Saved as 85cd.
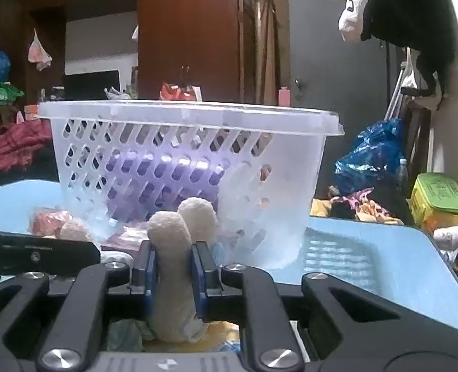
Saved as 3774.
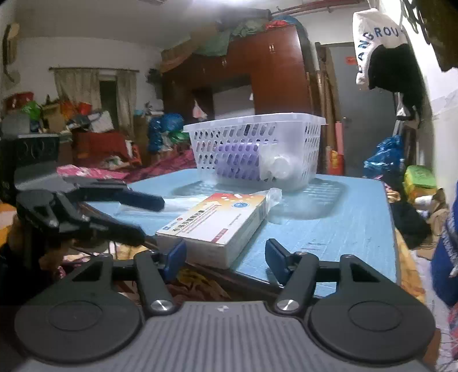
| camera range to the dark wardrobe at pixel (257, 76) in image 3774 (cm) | 262.2 |
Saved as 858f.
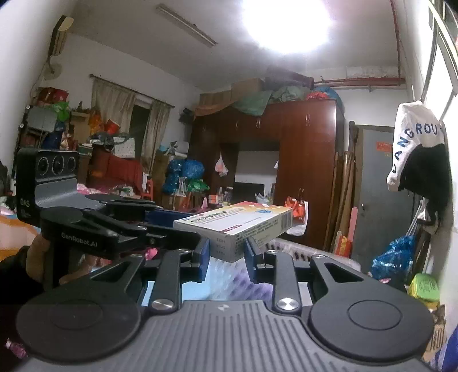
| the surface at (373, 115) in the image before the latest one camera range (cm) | 211.7 |
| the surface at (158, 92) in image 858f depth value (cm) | 383.1 |
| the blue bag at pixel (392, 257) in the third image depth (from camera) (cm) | 115.6 |
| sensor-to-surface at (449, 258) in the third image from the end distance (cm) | 95.7 |
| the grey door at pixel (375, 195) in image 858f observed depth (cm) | 218.8 |
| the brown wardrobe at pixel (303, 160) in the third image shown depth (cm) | 259.0 |
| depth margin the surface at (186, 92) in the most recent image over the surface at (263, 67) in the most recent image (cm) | 97.1 |
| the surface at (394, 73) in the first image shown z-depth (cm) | 254.0 |
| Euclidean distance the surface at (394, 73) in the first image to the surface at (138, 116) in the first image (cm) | 273.2 |
